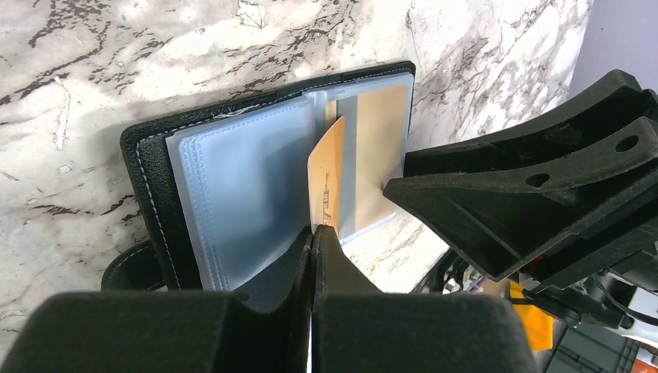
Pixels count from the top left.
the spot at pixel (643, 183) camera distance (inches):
4.9
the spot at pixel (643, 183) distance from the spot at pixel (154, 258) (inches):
7.3
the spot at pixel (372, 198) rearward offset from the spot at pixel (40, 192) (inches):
4.1
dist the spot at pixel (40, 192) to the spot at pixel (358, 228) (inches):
5.8
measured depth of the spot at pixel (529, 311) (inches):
27.1
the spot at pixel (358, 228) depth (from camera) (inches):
8.0
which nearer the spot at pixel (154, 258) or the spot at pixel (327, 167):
spot at pixel (154, 258)
